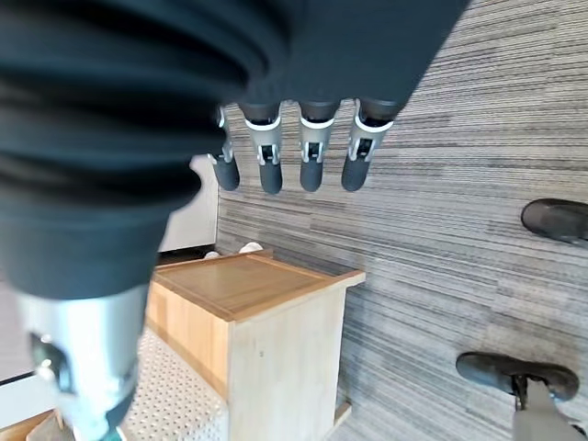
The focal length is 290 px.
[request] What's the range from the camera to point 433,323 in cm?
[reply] 60.5
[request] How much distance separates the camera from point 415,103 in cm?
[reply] 57.8
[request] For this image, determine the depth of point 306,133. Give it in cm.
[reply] 14.2
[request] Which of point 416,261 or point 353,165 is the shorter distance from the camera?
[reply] point 353,165
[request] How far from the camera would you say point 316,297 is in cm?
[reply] 56.1
